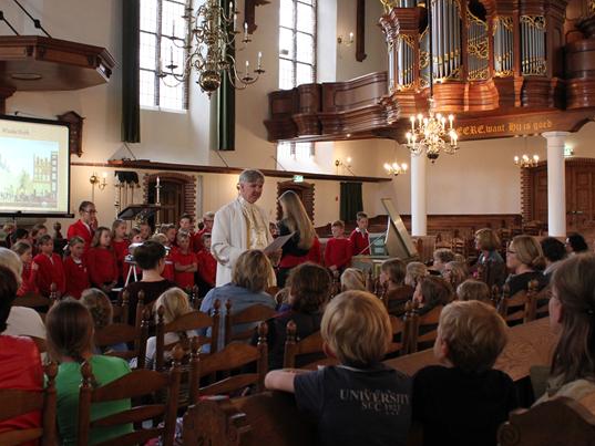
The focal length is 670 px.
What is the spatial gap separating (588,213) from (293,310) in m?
15.8

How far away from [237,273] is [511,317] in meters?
1.83

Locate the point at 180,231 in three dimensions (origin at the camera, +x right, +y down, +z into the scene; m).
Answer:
(-1.48, 0.11, 8.36)

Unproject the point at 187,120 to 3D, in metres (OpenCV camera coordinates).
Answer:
(-2.60, -2.44, 15.68)

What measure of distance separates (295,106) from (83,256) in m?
9.90

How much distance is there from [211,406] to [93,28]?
13.2m

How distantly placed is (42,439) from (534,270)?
426 cm

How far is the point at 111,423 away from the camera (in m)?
2.22

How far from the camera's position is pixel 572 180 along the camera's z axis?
1768 cm

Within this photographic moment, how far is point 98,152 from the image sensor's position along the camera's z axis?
1360 centimetres

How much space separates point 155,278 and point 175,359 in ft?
9.69

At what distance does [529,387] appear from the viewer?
9.92 ft

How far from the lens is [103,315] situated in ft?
11.9

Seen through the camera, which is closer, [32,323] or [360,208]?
[32,323]

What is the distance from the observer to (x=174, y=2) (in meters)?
15.4

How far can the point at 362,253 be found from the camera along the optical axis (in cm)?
1061

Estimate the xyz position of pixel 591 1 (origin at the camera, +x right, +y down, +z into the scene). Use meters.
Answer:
(5.86, -4.43, 13.34)

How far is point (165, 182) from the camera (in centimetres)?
1495

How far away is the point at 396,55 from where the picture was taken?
13525 millimetres

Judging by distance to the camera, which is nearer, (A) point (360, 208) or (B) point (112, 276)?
(B) point (112, 276)

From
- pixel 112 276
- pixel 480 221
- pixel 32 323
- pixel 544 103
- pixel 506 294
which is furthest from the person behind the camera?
pixel 480 221

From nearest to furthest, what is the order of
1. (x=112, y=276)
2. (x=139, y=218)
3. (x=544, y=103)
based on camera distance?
(x=112, y=276), (x=139, y=218), (x=544, y=103)

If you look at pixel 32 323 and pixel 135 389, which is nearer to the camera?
pixel 135 389
